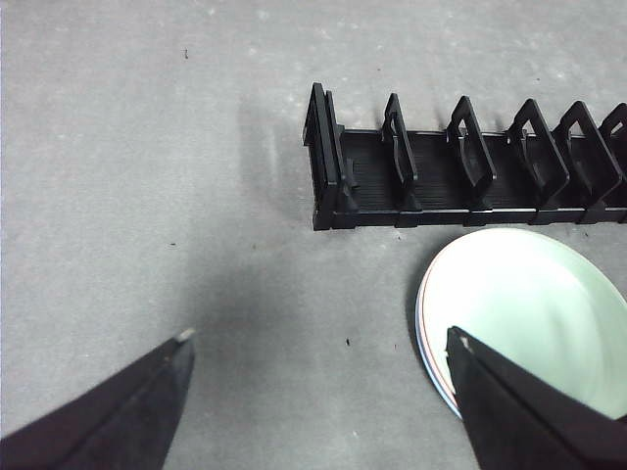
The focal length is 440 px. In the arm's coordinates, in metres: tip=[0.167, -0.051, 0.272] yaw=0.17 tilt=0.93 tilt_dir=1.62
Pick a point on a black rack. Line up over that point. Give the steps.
Black rack: pixel (397, 176)
Spot straight below the gripper: (271, 454)
Gap right in the picture ≈ 0.113 m
Gap up in the picture ≈ 0.252 m
Picture right, in the arm's axes = (cos(yaw), sin(yaw)) = (cos(0.17), sin(0.17)) = (0.986, 0.169)
Picture up, in the arm's axes = (-sin(yaw), cos(yaw)) = (-0.169, 0.986)
Move = gap right · picture right + gap up · picture up = 0.113 · (0.986, 0.169) + 0.252 · (-0.169, 0.986) = (0.069, 0.268) m
New position = tip + move = (0.167, -0.051) + (0.069, 0.268) = (0.236, 0.217) m
Length of the move = √(0.069² + 0.268²) = 0.277 m
Lined up already (within 0.02 m)? 0.277 ≥ 0.02, so no
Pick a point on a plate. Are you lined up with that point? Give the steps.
Plate: pixel (512, 286)
Spot straight below the gripper: (271, 454)
Gap right in the picture ≈ 0.225 m
Gap up in the picture ≈ 0.148 m
Picture right, in the arm's axes = (cos(yaw), sin(yaw)) = (cos(0.17), sin(0.17)) = (0.986, 0.169)
Picture up, in the arm's axes = (-sin(yaw), cos(yaw)) = (-0.169, 0.986)
Move = gap right · picture right + gap up · picture up = 0.225 · (0.986, 0.169) + 0.148 · (-0.169, 0.986) = (0.197, 0.184) m
New position = tip + move = (0.167, -0.051) + (0.197, 0.184) = (0.364, 0.133) m
Length of the move = √(0.197² + 0.184²) = 0.270 m
Lined up (within 0.02 m)? 0.270 ≥ 0.02, so no
